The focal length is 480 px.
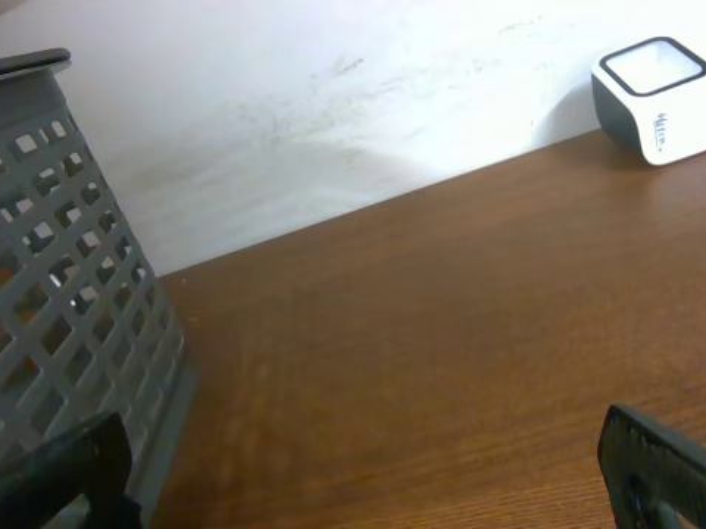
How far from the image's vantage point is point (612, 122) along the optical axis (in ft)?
1.65

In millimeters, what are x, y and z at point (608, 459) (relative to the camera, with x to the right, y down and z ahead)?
(50, 38, 90)

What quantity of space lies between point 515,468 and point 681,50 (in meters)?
0.45

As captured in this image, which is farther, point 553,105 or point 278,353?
point 553,105

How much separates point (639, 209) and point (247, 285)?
1.396ft

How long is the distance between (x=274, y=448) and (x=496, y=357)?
17.2 centimetres

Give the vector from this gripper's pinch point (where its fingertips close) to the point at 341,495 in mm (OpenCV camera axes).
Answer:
(-9, 108, 196)

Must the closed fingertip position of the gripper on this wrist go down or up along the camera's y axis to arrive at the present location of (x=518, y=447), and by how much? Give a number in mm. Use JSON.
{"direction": "down", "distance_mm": 72}

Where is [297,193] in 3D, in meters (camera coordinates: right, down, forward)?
(-0.075, -0.097, 0.655)

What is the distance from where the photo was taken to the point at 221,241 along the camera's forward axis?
0.70 meters

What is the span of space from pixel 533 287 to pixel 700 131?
23.5 centimetres

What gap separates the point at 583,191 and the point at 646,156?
65 millimetres

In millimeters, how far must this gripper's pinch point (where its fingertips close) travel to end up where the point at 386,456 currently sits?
226

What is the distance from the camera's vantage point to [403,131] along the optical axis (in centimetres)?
60.1

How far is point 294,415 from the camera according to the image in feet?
1.20

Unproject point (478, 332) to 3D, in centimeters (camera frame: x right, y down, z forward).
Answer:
(9.6, 5.2, 36.2)

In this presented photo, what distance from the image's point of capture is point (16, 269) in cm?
26.3

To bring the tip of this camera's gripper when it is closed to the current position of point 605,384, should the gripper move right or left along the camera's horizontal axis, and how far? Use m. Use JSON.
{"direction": "right", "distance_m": 0.151}

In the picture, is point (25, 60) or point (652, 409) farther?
point (25, 60)

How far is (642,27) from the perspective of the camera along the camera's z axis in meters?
0.52

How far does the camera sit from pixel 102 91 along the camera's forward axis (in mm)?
611

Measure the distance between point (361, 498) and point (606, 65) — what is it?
486 millimetres

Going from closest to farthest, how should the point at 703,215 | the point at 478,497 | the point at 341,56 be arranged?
the point at 478,497
the point at 703,215
the point at 341,56

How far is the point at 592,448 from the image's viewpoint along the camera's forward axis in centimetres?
25.3

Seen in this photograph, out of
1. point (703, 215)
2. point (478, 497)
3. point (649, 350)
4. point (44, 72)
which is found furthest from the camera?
point (703, 215)

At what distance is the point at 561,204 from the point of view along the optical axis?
46.5cm

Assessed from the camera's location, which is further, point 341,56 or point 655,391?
point 341,56
